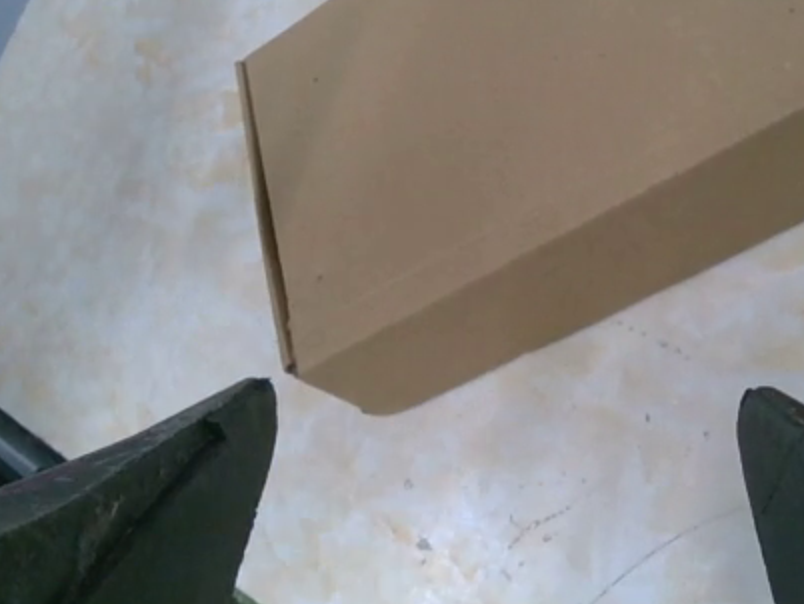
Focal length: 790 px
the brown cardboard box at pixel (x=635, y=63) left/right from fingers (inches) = right 1.9
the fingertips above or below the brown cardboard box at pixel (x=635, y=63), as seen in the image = below
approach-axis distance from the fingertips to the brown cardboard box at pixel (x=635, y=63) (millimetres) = 173
